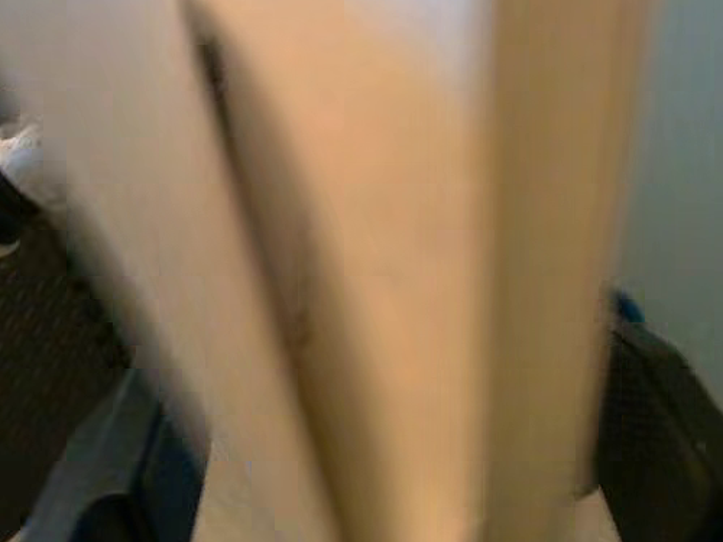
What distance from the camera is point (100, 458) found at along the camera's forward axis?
65mm

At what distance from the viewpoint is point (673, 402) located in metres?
0.073

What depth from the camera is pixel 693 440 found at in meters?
0.070

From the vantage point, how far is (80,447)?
0.066 m

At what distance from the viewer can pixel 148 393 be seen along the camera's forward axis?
7.1 cm
